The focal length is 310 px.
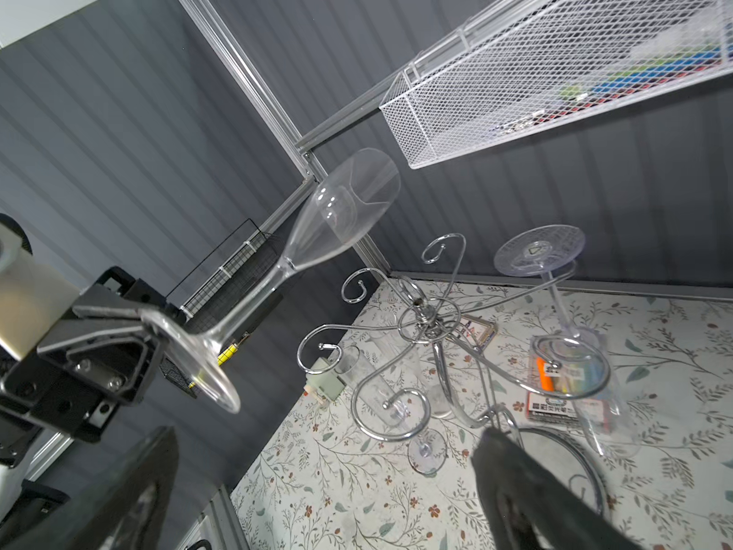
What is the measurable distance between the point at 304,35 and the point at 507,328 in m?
0.679

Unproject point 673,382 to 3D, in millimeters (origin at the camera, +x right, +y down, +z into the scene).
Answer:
(391, 129, 459)

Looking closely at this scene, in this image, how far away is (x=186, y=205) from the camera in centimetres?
68.5

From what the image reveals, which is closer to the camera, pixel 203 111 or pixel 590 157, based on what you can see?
pixel 590 157

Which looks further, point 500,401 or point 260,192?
point 260,192

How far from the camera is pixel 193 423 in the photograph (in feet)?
2.358

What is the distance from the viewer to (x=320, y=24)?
22.13 inches

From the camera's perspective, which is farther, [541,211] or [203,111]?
[203,111]

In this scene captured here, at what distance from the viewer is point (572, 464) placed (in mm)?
437

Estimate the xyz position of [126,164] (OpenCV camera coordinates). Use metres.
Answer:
(-0.525, -0.227, 0.605)

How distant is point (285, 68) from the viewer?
69.0cm

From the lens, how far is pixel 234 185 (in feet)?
2.478

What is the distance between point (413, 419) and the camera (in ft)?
2.031

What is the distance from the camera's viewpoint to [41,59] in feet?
1.666

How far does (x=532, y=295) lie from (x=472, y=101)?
411 mm

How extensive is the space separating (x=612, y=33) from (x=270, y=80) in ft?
2.232

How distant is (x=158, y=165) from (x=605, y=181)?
2.769 feet

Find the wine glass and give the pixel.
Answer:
(343, 214)
